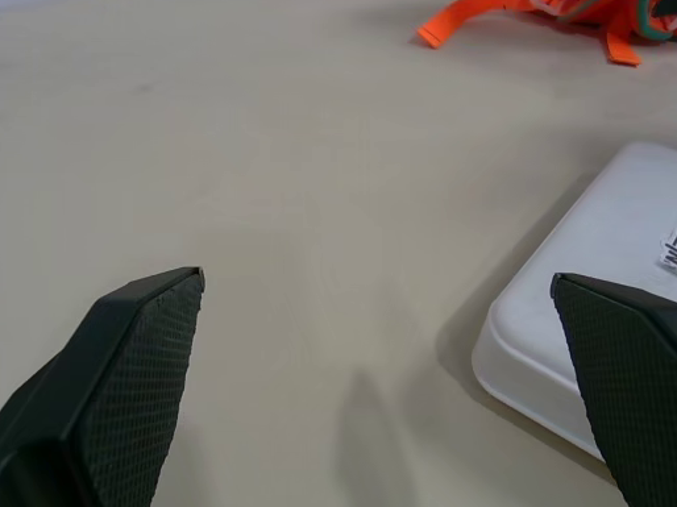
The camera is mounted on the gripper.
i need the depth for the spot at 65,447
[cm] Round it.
about 6 cm
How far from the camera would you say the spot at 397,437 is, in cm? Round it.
about 16 cm
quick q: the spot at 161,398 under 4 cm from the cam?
no
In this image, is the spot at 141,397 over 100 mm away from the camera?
no
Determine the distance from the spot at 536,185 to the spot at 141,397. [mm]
about 242 mm
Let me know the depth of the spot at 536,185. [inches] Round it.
about 11 in
